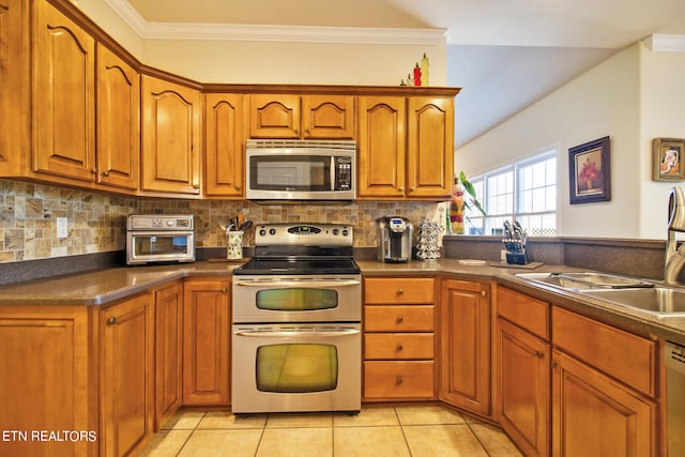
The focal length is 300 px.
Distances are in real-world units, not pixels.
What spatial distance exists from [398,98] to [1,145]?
83.5 inches

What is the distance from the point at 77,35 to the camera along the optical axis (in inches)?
56.4

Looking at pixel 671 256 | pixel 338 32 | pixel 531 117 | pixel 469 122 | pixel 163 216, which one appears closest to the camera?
pixel 671 256

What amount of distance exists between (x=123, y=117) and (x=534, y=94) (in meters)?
4.68

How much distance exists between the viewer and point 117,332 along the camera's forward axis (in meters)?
1.30

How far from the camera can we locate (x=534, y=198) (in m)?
4.60

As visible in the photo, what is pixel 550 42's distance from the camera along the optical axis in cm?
253

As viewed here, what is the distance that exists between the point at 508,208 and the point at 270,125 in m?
4.62

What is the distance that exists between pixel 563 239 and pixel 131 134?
2820 millimetres

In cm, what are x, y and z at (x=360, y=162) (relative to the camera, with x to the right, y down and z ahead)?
(13, -48, 220)

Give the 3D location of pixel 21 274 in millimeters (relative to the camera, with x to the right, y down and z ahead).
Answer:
(-1527, 219, 1452)

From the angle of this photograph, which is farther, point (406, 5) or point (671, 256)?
point (406, 5)

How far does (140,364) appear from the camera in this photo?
1468mm

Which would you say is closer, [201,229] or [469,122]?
[201,229]

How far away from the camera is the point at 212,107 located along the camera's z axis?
2162 mm

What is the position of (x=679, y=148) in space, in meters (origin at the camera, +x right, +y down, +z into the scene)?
(2.99, -0.71, 2.71)

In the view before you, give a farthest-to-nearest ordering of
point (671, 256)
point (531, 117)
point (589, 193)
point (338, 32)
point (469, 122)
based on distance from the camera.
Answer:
point (469, 122)
point (531, 117)
point (589, 193)
point (338, 32)
point (671, 256)

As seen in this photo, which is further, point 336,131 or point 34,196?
point 336,131

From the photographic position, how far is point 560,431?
1.25 metres

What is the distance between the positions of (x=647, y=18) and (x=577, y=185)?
5.69 feet

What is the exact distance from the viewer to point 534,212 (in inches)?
179

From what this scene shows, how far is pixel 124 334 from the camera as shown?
4.44 ft

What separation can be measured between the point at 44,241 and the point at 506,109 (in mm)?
5455
